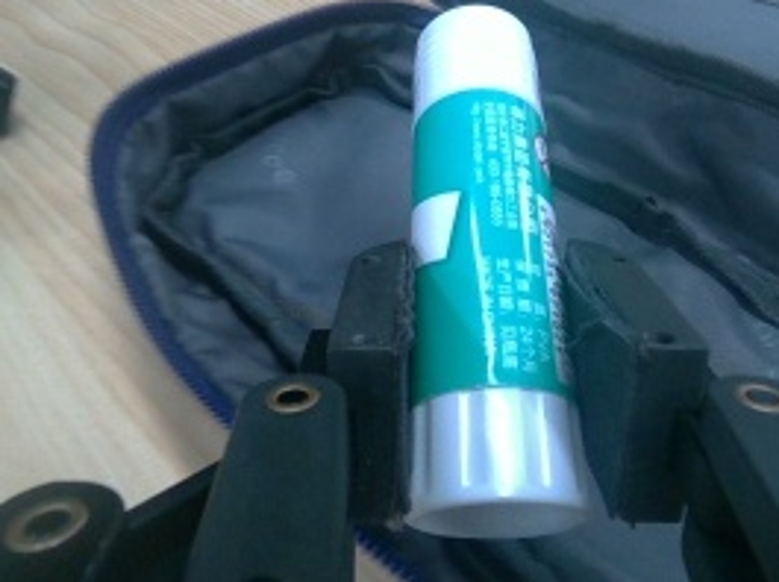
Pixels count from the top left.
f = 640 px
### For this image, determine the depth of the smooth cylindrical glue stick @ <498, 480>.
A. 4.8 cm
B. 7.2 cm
B.

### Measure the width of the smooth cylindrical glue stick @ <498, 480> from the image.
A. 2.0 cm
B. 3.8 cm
A.

